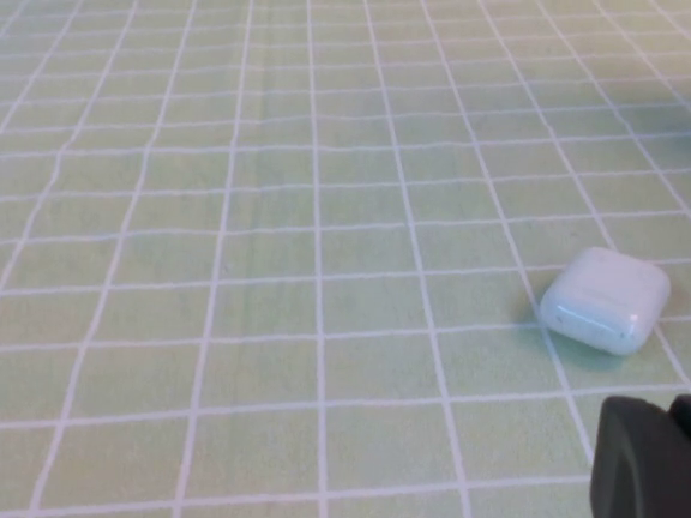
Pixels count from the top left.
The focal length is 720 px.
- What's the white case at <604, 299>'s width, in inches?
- 1.7 inches
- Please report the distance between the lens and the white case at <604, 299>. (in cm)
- 29.7 centimeters
